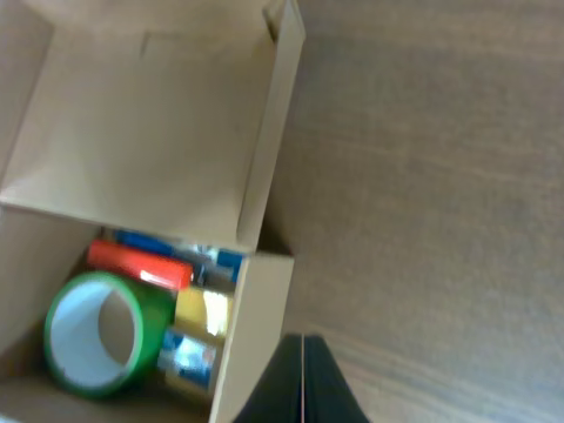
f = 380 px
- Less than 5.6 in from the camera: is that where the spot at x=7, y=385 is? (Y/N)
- N
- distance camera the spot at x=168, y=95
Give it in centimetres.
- 24.6 cm
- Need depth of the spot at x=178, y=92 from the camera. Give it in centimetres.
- 24.4 cm
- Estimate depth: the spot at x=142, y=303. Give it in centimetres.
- 29.3 cm
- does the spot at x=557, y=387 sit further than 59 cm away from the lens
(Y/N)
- N
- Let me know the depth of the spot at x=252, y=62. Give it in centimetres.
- 23.2 cm
